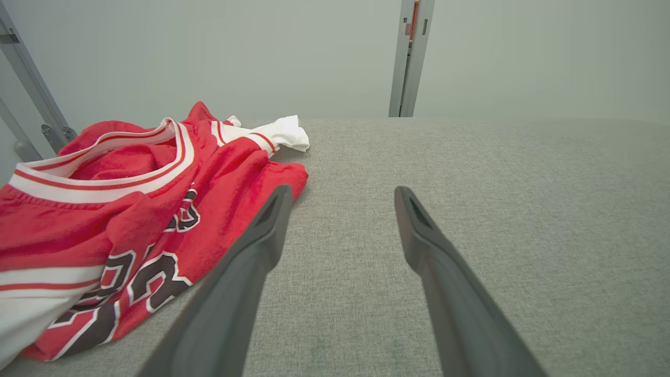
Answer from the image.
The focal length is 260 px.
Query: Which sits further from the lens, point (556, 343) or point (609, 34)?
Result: point (609, 34)
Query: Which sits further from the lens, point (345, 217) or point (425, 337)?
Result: point (345, 217)
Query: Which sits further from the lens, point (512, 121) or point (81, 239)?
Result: point (512, 121)
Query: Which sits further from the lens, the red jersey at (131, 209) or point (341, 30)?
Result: point (341, 30)
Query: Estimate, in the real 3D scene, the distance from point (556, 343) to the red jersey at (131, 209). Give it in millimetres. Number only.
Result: 299
